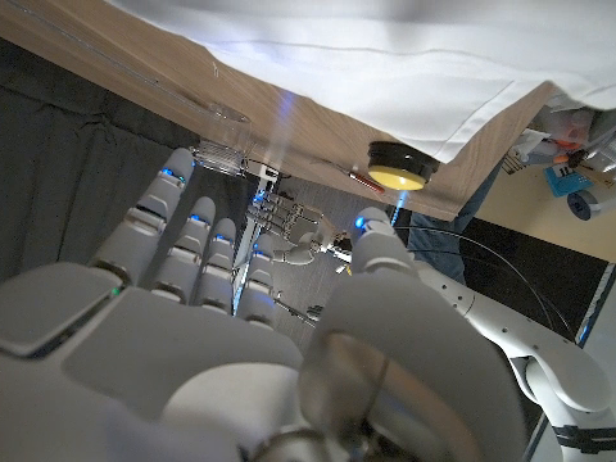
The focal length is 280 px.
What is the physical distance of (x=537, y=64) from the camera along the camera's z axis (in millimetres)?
135

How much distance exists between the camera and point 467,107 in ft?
0.65

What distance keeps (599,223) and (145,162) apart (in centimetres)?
225.8

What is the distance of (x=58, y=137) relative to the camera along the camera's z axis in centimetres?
59.6

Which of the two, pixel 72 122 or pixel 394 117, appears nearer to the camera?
pixel 394 117

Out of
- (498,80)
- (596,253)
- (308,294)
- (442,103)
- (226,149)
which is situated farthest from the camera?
(308,294)

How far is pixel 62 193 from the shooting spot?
64.9 cm

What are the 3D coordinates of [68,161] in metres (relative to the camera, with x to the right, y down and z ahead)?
(-0.600, -0.163, 0.634)

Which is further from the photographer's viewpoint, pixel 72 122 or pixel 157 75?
pixel 72 122

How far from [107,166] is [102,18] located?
0.60 m

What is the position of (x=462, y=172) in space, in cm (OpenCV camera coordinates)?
(19.5, -7.0, 40.7)

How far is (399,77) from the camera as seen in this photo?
0.574ft

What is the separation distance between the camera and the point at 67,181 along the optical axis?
649mm

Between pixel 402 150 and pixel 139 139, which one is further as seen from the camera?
pixel 139 139

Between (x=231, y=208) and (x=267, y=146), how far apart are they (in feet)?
2.12

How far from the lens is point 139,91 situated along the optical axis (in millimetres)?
506

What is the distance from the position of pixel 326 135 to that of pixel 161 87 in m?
0.27

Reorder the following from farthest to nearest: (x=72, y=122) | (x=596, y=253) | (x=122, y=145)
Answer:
(x=596, y=253) → (x=122, y=145) → (x=72, y=122)

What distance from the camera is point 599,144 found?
1502mm

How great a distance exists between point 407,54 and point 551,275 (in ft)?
7.25

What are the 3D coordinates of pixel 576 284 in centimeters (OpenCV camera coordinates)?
(147.3, 27.8, 183.7)

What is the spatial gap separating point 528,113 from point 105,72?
21.94 inches

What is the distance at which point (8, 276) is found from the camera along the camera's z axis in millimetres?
612
